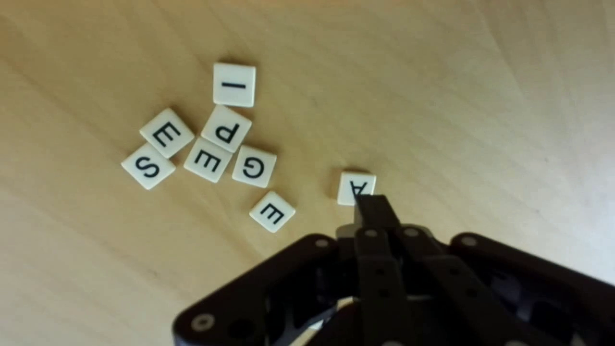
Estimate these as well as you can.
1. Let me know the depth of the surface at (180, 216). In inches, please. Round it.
8
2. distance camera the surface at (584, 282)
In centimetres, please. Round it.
10
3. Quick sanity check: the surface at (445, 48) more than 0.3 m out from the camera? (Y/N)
N
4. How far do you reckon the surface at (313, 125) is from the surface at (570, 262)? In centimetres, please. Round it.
19
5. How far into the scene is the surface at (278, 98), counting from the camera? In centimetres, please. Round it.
17
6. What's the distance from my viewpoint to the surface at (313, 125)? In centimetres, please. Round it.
18
